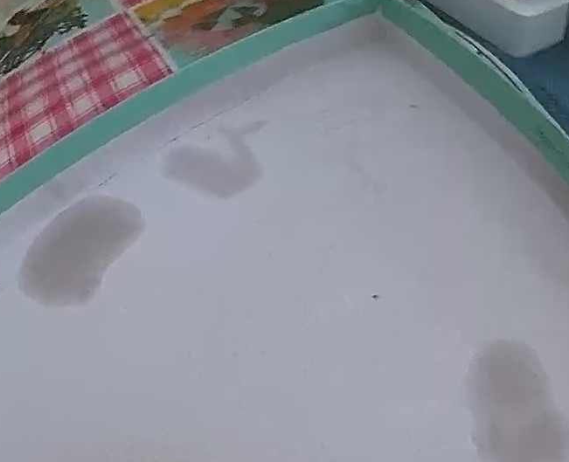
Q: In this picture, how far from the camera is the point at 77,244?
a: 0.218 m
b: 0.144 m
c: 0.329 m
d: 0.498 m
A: a
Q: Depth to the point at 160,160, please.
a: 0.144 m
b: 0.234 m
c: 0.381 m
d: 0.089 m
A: b
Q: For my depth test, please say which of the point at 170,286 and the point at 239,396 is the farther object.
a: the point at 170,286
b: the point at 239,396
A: a
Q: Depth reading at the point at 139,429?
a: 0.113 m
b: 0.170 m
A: b
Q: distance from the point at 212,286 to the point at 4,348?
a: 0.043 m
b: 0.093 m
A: b
